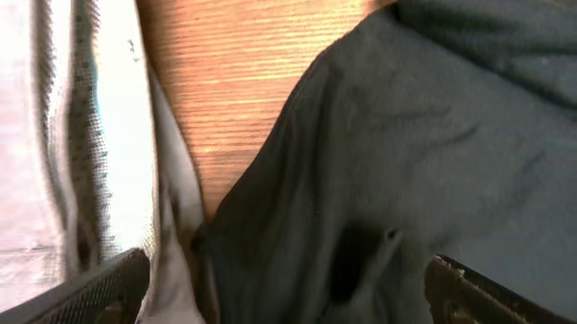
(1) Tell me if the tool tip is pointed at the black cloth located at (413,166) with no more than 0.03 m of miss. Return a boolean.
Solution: False
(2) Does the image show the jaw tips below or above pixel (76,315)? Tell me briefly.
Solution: The jaw tips appear above pixel (76,315) in the image.
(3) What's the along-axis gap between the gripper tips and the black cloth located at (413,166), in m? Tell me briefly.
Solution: Approximately 0.073 m.
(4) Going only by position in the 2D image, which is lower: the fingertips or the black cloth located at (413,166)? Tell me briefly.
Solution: In the 2D image, the fingertips appear lower than the black cloth located at (413,166).
